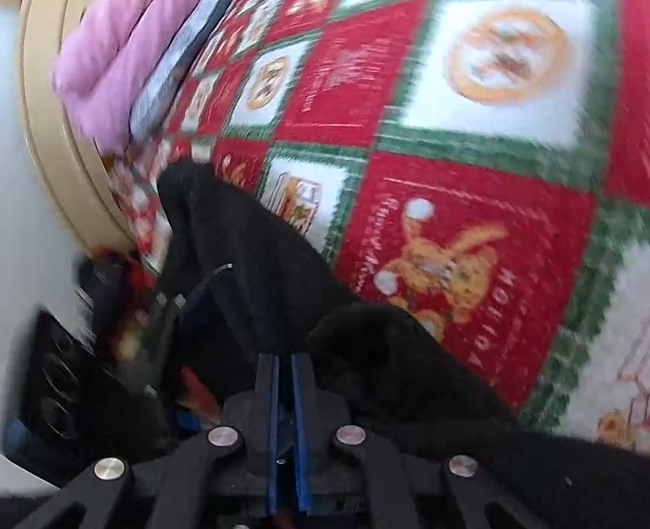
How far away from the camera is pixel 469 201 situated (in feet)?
0.358

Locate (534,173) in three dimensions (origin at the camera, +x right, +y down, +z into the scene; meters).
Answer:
(0.063, -0.026, 0.094)

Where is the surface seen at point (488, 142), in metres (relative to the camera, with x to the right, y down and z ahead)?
(0.054, -0.039, 0.107)

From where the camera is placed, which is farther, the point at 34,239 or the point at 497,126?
the point at 34,239

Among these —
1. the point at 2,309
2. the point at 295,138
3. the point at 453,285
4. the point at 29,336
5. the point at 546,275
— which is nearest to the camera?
the point at 546,275

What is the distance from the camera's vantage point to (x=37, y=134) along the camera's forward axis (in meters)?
0.706

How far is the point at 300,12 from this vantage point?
0.247m

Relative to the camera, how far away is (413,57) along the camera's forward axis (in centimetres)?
14.0

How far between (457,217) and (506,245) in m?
0.020

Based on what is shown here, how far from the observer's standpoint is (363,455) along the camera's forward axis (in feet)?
0.231

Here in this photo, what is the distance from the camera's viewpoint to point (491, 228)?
0.335 feet

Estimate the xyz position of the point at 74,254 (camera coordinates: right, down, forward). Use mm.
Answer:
(-730, -30, 894)

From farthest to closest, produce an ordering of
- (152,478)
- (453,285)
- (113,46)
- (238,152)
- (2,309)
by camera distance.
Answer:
(2,309), (113,46), (238,152), (453,285), (152,478)

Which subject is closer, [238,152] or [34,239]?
[238,152]

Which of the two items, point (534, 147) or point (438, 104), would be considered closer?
point (534, 147)

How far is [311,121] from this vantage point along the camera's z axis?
0.188 meters

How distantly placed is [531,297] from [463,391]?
0.032 m

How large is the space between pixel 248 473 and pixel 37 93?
106.3cm

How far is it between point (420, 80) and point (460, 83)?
2.0 centimetres

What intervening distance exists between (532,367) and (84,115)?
2.313 feet

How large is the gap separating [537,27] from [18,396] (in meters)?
0.250

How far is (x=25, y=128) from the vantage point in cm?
68.0

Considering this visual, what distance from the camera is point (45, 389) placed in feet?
0.401
